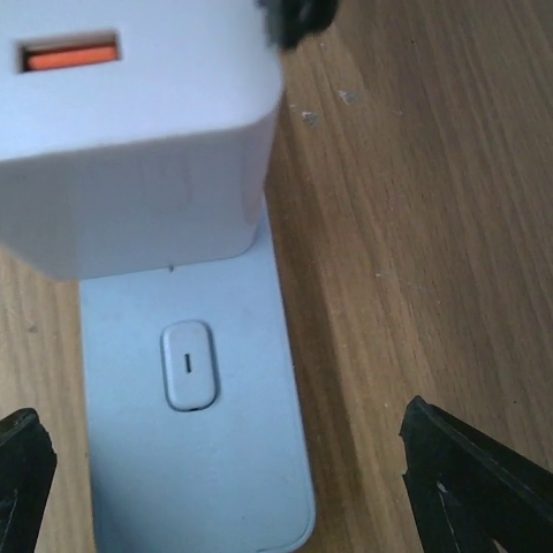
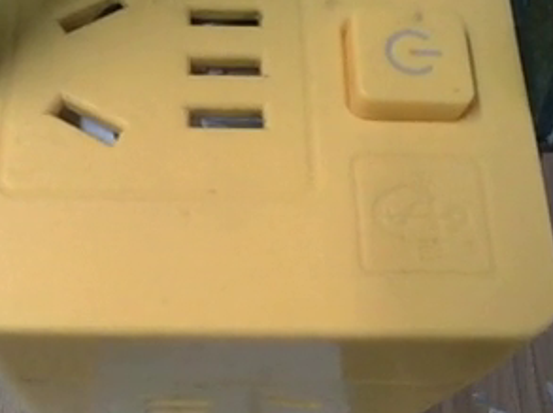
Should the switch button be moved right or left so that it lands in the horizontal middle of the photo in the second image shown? left
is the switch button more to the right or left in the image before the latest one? left
